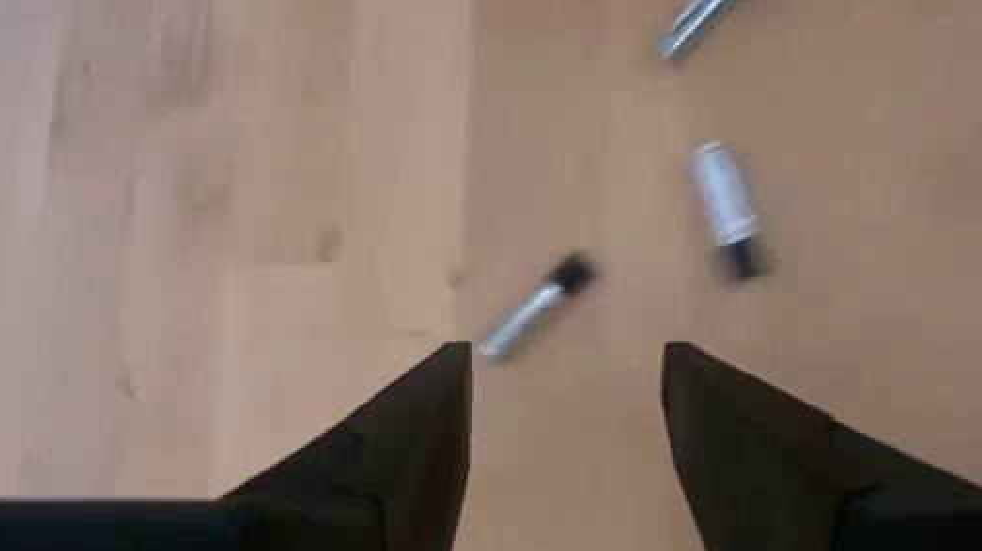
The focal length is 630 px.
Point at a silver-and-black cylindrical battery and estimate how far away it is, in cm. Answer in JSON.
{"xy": [715, 167], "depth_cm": 20.1}
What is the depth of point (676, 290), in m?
0.200
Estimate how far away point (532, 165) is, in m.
0.216
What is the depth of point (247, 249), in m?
0.237
